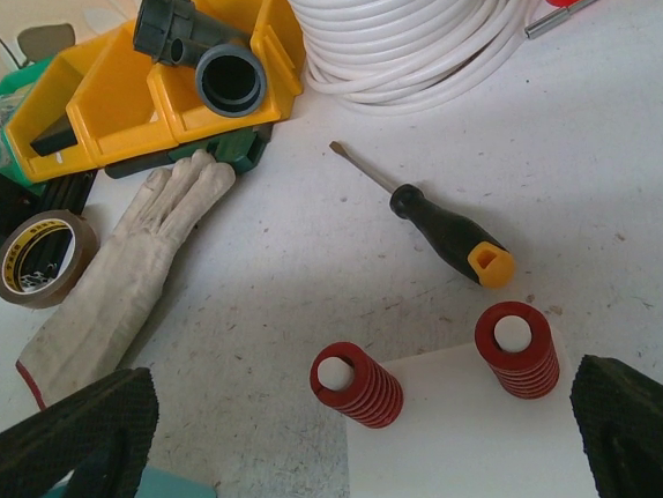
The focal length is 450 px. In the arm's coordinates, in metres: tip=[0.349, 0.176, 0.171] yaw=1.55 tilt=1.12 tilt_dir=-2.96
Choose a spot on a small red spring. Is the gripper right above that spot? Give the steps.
Small red spring: at (528, 373)
Where the gripper would land: (487, 476)
Gap right in the picture: about 0.031 m
Gap up in the picture: about 0.029 m
Picture right, in the arm's axes = (cos(yaw), sin(yaw)) = (cos(1.55), sin(1.55)) = (0.021, 1.000)
Picture up, in the arm's axes = (-sin(yaw), cos(yaw)) = (-1.000, 0.021)
Move = gap right * picture right + gap up * picture up = 0.031 * (0.021, 1.000) + 0.029 * (-1.000, 0.021) = (-0.028, 0.032) m
New position = tip + move = (0.349, 0.176) + (-0.028, 0.032) = (0.321, 0.208) m
Distance to move = sqrt((-0.028)^2 + 0.032^2) = 0.043 m
Lined up (within 0.02 m)? 0.043 >= 0.02, so no
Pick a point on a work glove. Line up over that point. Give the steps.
Work glove: at (83, 341)
Where the gripper would land: (487, 476)
Gap right in the picture: about -0.304 m
Gap up in the picture: about 0.107 m
Picture right, in the arm's axes = (cos(yaw), sin(yaw)) = (cos(1.55), sin(1.55)) = (0.021, 1.000)
Picture up, in the arm's axes = (-sin(yaw), cos(yaw)) = (-1.000, 0.021)
Move = gap right * picture right + gap up * picture up = -0.304 * (0.021, 1.000) + 0.107 * (-1.000, 0.021) = (-0.113, -0.302) m
New position = tip + move = (0.349, 0.176) + (-0.113, -0.302) = (0.236, -0.126) m
Distance to move = sqrt((-0.113)^2 + (-0.302)^2) = 0.322 m
Lined up before the move (within 0.02 m)? 0.322 >= 0.02, so no
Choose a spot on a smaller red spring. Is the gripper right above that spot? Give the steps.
Smaller red spring: at (371, 400)
Where the gripper would land: (487, 476)
Gap right in the picture: about -0.039 m
Gap up in the picture: about 0.027 m
Picture right, in the arm's axes = (cos(yaw), sin(yaw)) = (cos(1.55), sin(1.55)) = (0.021, 1.000)
Picture up, in the arm's axes = (-sin(yaw), cos(yaw)) = (-1.000, 0.021)
Move = gap right * picture right + gap up * picture up = -0.039 * (0.021, 1.000) + 0.027 * (-1.000, 0.021) = (-0.028, -0.038) m
New position = tip + move = (0.349, 0.176) + (-0.028, -0.038) = (0.321, 0.138) m
Distance to move = sqrt((-0.028)^2 + (-0.038)^2) = 0.047 m
Lined up (within 0.02 m)? 0.047 >= 0.02, so no
